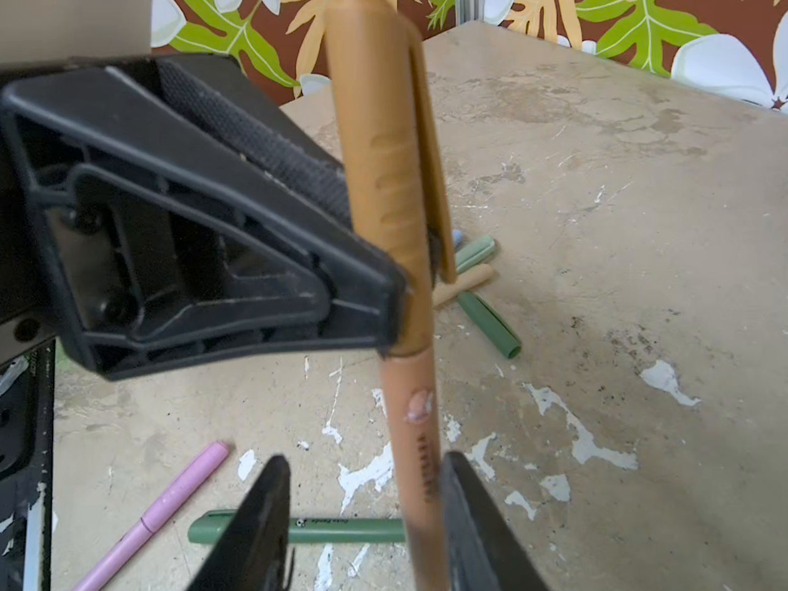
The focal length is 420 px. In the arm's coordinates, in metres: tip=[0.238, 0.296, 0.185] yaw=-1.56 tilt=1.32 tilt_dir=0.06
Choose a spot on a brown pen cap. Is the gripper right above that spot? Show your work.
Brown pen cap: pixel (386, 125)
Where the gripper would land: below the picture
Error right in the picture ≈ 0.017 m
Error up in the picture ≈ 0.023 m
Picture right, in the arm's axes = (cos(yaw), sin(yaw)) = (cos(-1.56), sin(-1.56)) = (0.011, -1.000)
Picture up, in the arm's axes = (-sin(yaw), cos(yaw)) = (1.000, 0.011)
Move = error right * picture right + error up * picture up = 0.017 * (0.011, -1.000) + 0.023 * (1.000, 0.011) = (0.023, -0.017) m
New position = tip + move = (0.238, 0.296) + (0.023, -0.017) = (0.261, 0.279) m
Length of the move = sqrt(0.023^2 + (-0.017)^2) = 0.029 m
Lined up (within 0.02 m)? 0.029 >= 0.02, so no
